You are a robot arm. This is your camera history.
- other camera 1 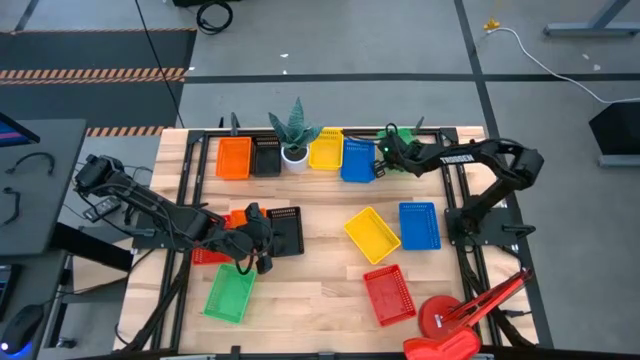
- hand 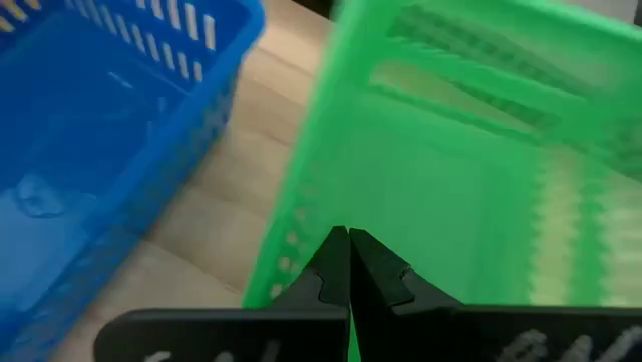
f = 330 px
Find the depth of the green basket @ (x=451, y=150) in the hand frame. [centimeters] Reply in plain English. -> Relative to the camera, the green basket @ (x=451, y=150) in the hand frame sits at a depth of 20.7 centimeters.
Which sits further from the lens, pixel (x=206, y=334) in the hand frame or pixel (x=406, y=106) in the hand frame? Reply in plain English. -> In terms of distance to the camera, between pixel (x=406, y=106) in the hand frame and pixel (x=206, y=334) in the hand frame the larger belongs to pixel (x=406, y=106) in the hand frame.
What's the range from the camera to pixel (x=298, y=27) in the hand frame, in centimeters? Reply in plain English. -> The distance between the lens and pixel (x=298, y=27) in the hand frame is 21.9 centimeters.
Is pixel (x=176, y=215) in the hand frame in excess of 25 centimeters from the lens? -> no
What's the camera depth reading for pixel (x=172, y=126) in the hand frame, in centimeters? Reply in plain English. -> The camera depth at pixel (x=172, y=126) in the hand frame is 11.6 centimeters.
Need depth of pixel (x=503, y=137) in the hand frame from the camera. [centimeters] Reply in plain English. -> By my estimate, pixel (x=503, y=137) in the hand frame is 21.4 centimeters from the camera.
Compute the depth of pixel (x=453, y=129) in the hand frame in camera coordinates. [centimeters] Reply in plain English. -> Pixel (x=453, y=129) in the hand frame is at a depth of 21.1 centimeters.
